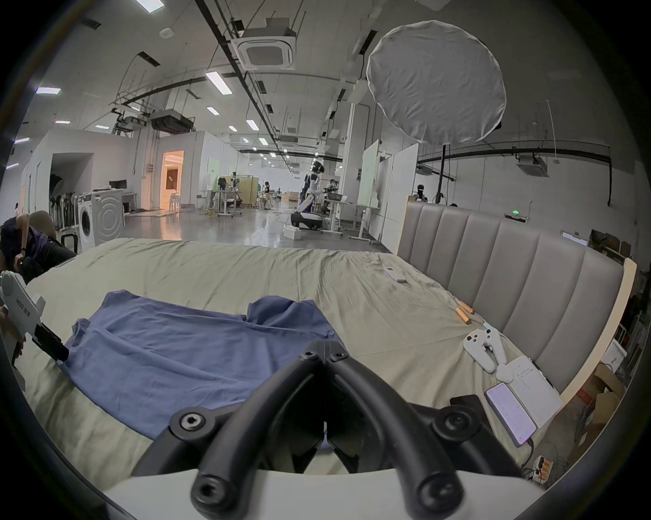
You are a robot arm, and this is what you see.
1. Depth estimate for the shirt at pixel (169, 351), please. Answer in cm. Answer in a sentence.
From the lens, the shirt at pixel (169, 351) is about 26.7 centimeters away.
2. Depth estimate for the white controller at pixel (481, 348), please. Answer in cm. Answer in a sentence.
From the lens, the white controller at pixel (481, 348) is about 33.9 centimeters away.
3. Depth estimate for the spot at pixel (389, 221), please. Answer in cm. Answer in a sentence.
From the lens, the spot at pixel (389, 221) is about 323.5 centimeters away.
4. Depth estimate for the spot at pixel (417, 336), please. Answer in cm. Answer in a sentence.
From the lens, the spot at pixel (417, 336) is about 43.6 centimeters away.
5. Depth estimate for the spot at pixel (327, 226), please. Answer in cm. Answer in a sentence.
From the lens, the spot at pixel (327, 226) is about 466.9 centimeters away.
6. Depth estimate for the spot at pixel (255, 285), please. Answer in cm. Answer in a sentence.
From the lens, the spot at pixel (255, 285) is about 59.0 centimeters away.
